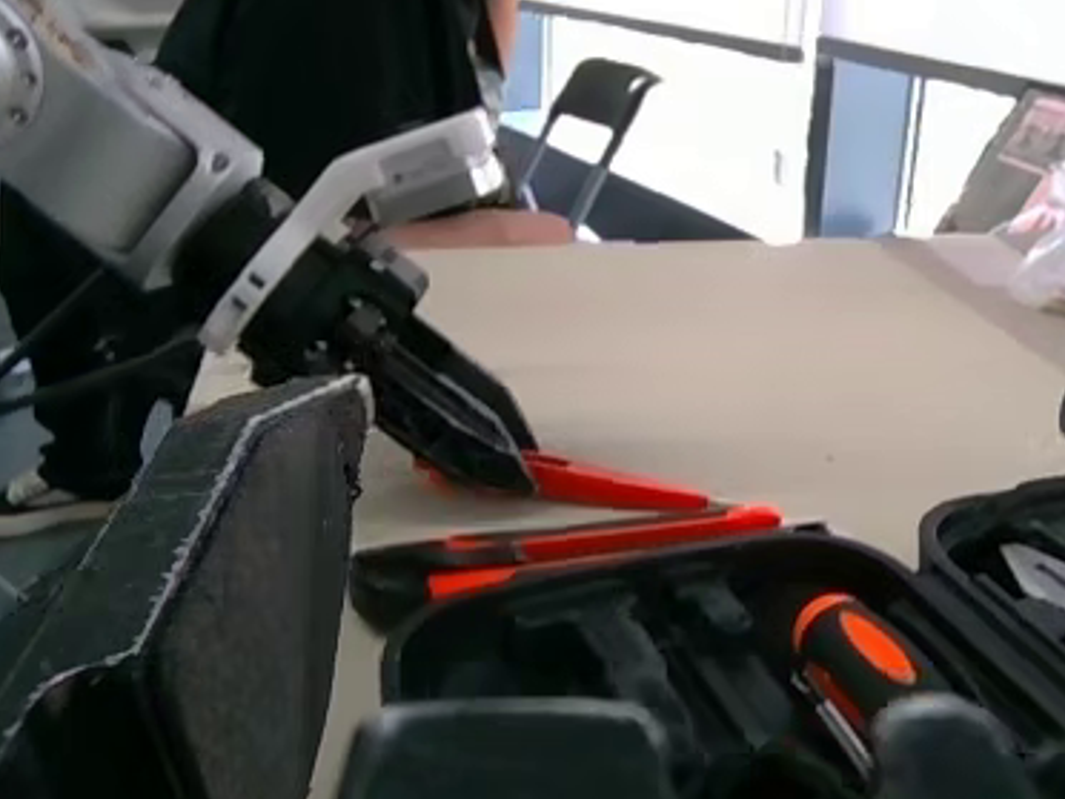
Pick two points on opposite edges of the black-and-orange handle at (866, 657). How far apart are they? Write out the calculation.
Physical span ≈ 2.3 cm
Edge pixels: (826, 698), (893, 631)
Apparent span = √((893 − 826)² + (698 − 631)²) = 95 px
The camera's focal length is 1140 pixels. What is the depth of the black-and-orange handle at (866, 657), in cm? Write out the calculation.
Depth = focal length × physical span ÷ apparent span = 1140 × 2.3 ÷ 95 = 27.6 cm
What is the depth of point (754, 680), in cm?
28.1
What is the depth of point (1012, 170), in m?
1.074
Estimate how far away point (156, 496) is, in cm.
6.8
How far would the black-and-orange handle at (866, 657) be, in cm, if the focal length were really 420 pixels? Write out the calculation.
Depth = focal length × physical span ÷ apparent span = 420 × 2.3 ÷ 95 = 10.2 cm
